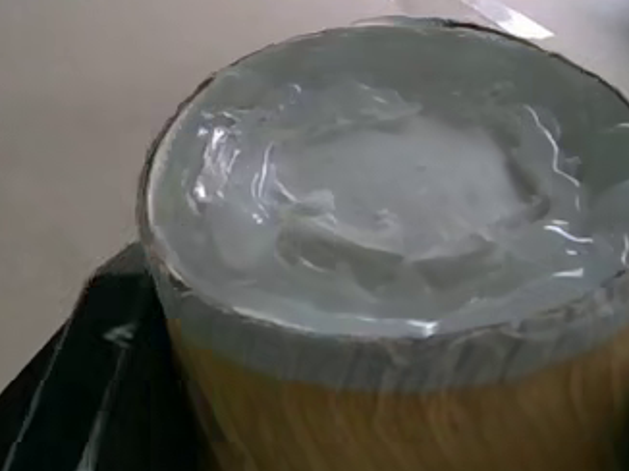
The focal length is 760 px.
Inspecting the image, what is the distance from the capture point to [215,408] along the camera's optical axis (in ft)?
0.23

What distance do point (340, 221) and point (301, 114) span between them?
0.02 m

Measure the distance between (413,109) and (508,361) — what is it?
0.03 meters

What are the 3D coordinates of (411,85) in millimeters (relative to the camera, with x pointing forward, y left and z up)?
(86, -11, 17)

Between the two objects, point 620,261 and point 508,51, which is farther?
point 508,51

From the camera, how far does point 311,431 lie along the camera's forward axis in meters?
0.07

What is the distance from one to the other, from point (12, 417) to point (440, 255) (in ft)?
0.12

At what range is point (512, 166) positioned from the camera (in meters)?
0.08

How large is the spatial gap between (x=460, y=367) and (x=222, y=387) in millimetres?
21

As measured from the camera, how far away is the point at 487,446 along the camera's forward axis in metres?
0.07

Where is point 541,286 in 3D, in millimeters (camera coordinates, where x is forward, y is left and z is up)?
(63, -18, -4)

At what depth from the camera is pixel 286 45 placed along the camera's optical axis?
92 millimetres

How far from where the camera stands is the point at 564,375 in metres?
0.06

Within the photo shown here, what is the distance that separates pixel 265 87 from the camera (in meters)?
0.09

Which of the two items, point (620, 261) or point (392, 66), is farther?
point (392, 66)

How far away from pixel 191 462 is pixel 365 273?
1.08 inches

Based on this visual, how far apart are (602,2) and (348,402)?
46.3 cm

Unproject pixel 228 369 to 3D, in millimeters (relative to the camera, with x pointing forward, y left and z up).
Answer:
(66, 7, -11)

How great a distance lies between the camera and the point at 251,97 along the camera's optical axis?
8.6cm

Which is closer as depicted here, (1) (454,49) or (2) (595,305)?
(2) (595,305)

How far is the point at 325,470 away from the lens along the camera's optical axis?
0.07m
